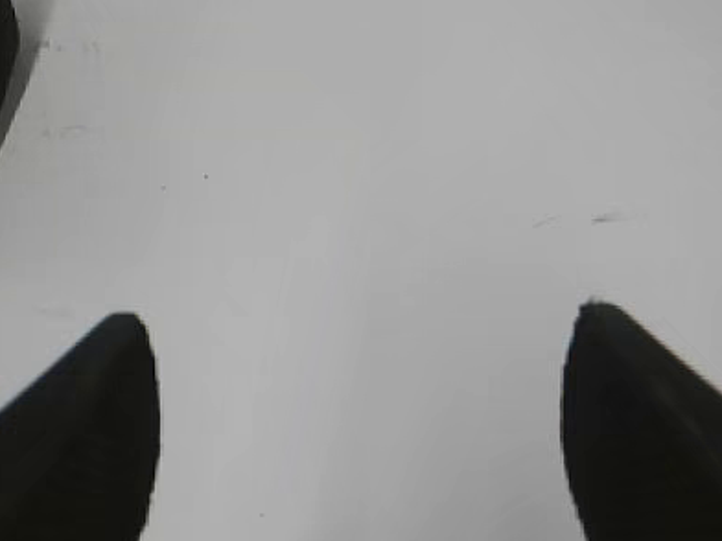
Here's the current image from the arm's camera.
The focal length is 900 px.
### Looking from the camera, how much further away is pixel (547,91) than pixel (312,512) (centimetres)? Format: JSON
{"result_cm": 10.3}

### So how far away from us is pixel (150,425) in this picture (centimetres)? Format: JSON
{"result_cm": 11.7}

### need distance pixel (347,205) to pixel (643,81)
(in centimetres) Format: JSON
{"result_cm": 16.8}

